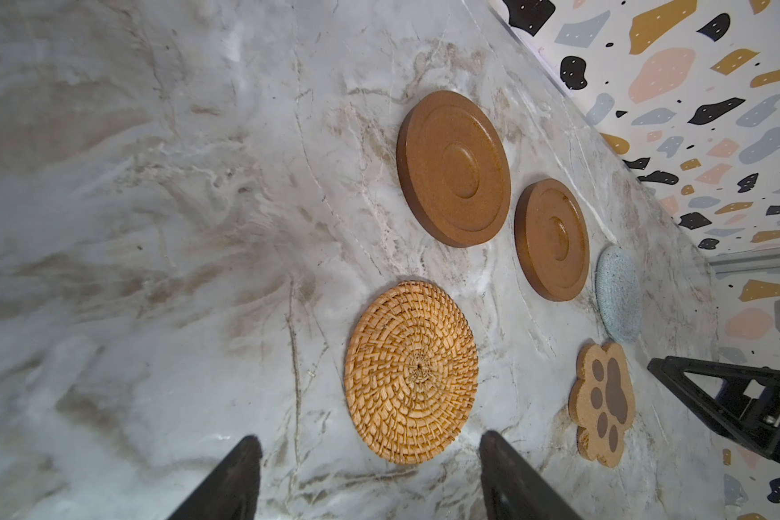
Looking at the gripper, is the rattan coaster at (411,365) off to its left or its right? Right.
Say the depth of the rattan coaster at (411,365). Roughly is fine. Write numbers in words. One hundred ninety millimetres.
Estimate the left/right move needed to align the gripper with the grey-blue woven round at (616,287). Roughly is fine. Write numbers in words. Right two hundred eighty-five millimetres.
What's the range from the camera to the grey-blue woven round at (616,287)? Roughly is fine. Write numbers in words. Three hundred forty-six millimetres.
